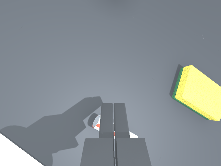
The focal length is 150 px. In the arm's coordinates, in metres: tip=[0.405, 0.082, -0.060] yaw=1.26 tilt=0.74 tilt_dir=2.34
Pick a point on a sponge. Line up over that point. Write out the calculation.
Sponge: pixel (198, 93)
Spot straight below the gripper: (103, 106)
Error right in the picture ≈ 0.166 m
Error up in the picture ≈ 0.021 m
Picture right, in the arm's axes = (cos(yaw), sin(yaw)) = (cos(1.26), sin(1.26)) = (0.306, 0.952)
Picture up, in the arm's axes = (-sin(yaw), cos(yaw)) = (-0.952, 0.306)
Move = error right × picture right + error up × picture up = 0.166 × (0.306, 0.952) + 0.021 × (-0.952, 0.306) = (0.031, 0.164) m
Target = tip + move = (0.405, 0.082) + (0.031, 0.164) = (0.436, 0.246) m
Distance to move = √(0.031² + 0.164²) = 0.167 m
Lined up before the move (within 0.02 m)? 0.167 ≥ 0.02, so no
